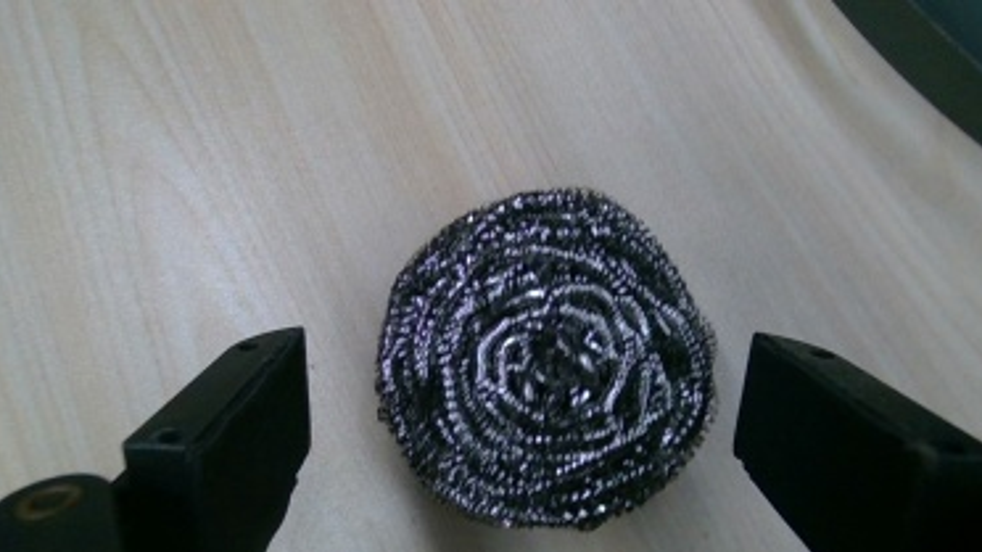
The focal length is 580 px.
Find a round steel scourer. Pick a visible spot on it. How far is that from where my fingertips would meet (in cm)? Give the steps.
Where the fingertips would meet: pixel (511, 350), depth ≈ 11.2 cm
Round steel scourer: pixel (547, 349), depth ≈ 9.1 cm
Forward = object depth - fingertip depth = 9.1 - 11.2 = -2.1 cm
Right of the fingertips ≈ 0.4 cm
Down from the fingertips ≈ -0.1 cm
Straight-line distance = √(forward² + right² + down²) = √((-2.1)² + 0.4² + (-0.1)²) = 2.1 cm
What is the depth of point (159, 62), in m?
0.143
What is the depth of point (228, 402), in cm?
7.1
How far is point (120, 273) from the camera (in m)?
0.137
